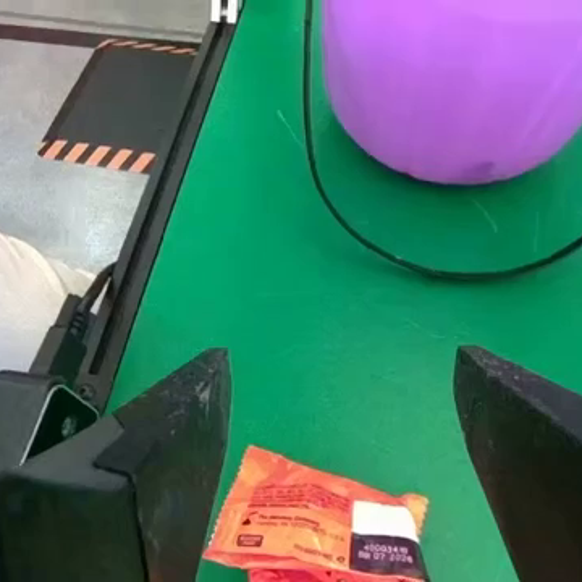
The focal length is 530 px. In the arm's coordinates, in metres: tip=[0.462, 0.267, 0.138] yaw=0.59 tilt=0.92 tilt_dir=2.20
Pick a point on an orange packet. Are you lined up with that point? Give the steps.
Orange packet: pixel (309, 522)
Going straight down, the gripper lands at: (331, 488)
Gap right in the image ≈ -0.008 m
Gap up in the image ≈ -0.014 m
Image right, in the arm's axes = (cos(yaw), sin(yaw)) = (cos(0.59), sin(0.59)) = (0.831, 0.556)
Image up, in the arm's axes = (-sin(yaw), cos(yaw)) = (-0.556, 0.831)
Move = gap right × image right + gap up × image up = -0.008 × (0.831, 0.556) + (-0.014) × (-0.556, 0.831) = (0.001, -0.016) m
Target = tip + move = (0.462, 0.267) + (0.001, -0.016) = (0.463, 0.251) m
Length of the move = √(0.001² + (-0.016)²) = 0.016 m
Lined up (within 0.02 m)? 0.016 < 0.02, so yes
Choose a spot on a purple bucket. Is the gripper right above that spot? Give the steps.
Purple bucket: pixel (471, 81)
Going straight down, the gripper lands at: (331, 488)
Gap right in the image ≈ 0.062 m
Gap up in the image ≈ 0.145 m
Image right, in the arm's axes = (cos(yaw), sin(yaw)) = (cos(0.59), sin(0.59)) = (0.831, 0.556)
Image up, in the arm's axes = (-sin(yaw), cos(yaw)) = (-0.556, 0.831)
Move = gap right × image right + gap up × image up = 0.062 × (0.831, 0.556) + 0.145 × (-0.556, 0.831) = (-0.029, 0.155) m
Target = tip + move = (0.462, 0.267) + (-0.029, 0.155) = (0.433, 0.422) m
Length of the move = √((-0.029)² + 0.155²) = 0.158 m
Lined up (within 0.02 m)? 0.158 ≥ 0.02, so no
